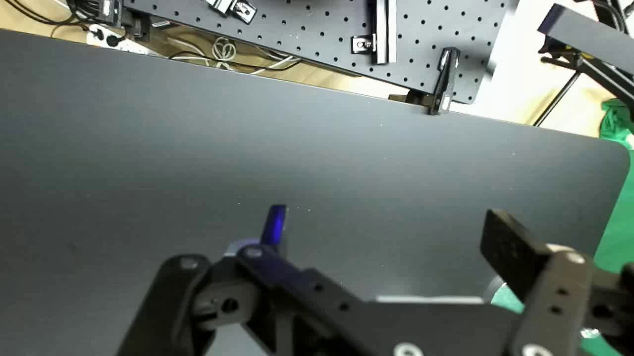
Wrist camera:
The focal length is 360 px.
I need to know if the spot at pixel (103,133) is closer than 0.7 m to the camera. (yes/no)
yes
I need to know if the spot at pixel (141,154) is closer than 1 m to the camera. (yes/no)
yes
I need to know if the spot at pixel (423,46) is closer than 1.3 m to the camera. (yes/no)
yes
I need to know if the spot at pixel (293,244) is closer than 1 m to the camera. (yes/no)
yes
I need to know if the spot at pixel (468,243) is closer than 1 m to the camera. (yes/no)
yes
